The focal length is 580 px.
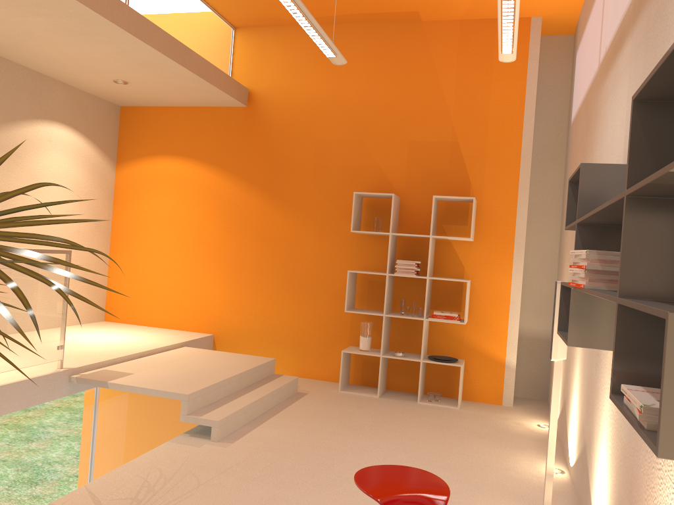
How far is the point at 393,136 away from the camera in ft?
20.1

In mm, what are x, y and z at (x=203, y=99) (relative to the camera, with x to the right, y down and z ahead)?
(-1462, -1678, 6401)

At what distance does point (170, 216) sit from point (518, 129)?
3.96 metres

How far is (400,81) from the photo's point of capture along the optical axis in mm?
6104

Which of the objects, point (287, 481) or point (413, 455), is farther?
point (413, 455)

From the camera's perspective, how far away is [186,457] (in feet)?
12.2

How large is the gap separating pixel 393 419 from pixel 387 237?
196 cm

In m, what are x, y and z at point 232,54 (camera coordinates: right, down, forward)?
(-1.19, -2.25, 6.63)

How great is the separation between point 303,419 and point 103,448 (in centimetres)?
174

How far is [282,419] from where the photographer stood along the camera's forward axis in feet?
15.5

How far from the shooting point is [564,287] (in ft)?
9.69

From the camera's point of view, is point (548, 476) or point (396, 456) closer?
point (548, 476)

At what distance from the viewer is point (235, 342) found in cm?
655

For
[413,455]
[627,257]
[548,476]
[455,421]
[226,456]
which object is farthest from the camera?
[455,421]

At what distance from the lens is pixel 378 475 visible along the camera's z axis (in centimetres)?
248

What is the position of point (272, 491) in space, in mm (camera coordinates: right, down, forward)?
(-368, 1360, 3317)

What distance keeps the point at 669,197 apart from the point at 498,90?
15.3 ft

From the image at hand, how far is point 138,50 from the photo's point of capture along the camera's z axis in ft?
16.0

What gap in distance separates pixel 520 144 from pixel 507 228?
0.84m

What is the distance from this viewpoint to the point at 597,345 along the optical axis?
97.2 inches

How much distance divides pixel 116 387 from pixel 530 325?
4124 millimetres

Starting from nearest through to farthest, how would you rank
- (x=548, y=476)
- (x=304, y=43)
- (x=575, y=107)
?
1. (x=548, y=476)
2. (x=575, y=107)
3. (x=304, y=43)

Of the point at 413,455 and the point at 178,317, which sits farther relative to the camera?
the point at 178,317
